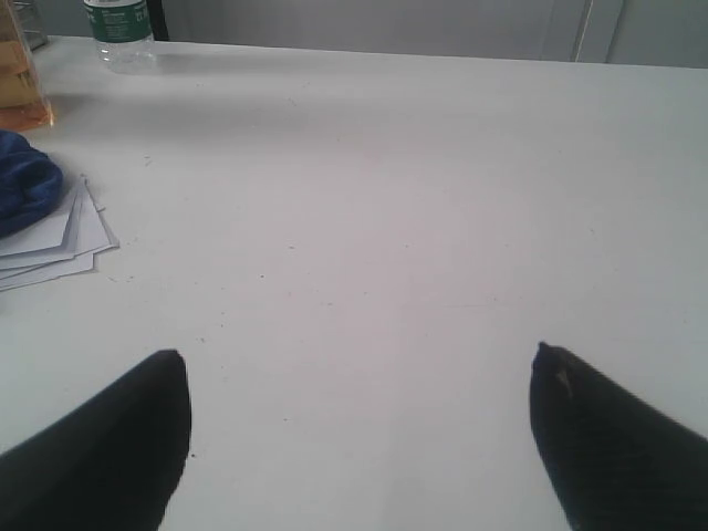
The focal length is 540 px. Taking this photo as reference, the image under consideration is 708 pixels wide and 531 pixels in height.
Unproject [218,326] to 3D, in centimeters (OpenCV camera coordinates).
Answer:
(-7.4, 4.7, 30.0)

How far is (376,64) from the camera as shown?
675 mm

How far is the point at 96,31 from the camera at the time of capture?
57.9cm

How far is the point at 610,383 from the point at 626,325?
0.768ft

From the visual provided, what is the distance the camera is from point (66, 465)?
0.244ft

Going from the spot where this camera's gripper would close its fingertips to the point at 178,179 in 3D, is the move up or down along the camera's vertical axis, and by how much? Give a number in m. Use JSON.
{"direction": "up", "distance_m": 0.080}

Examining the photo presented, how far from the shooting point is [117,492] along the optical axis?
0.287 ft

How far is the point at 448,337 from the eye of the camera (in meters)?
0.296

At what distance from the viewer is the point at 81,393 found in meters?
0.263

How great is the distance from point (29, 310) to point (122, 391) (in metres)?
0.255

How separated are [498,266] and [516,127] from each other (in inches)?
8.76

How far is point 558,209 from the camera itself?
405 millimetres

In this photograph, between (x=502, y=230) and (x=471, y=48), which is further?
(x=471, y=48)

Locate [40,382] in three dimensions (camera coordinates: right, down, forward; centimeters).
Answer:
(-15.2, 6.9, 26.8)

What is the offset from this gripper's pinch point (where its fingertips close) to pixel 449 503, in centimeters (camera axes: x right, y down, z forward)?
(3.8, 7.4, 10.2)

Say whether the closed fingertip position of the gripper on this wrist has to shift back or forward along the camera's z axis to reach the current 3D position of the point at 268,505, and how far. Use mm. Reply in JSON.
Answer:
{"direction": "forward", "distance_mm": 101}

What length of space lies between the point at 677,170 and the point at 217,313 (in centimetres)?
38.7

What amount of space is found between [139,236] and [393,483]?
23.6 centimetres

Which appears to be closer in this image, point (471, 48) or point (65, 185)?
point (65, 185)

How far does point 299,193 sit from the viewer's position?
419mm

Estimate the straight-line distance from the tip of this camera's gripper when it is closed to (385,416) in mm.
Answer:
145

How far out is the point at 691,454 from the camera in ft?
0.249

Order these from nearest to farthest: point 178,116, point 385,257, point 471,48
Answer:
point 385,257, point 178,116, point 471,48

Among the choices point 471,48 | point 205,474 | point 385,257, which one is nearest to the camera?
point 205,474

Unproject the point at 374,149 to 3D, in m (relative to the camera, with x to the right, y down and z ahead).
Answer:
(0.020, -0.081, 0.480)

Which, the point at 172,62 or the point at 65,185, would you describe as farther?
the point at 172,62
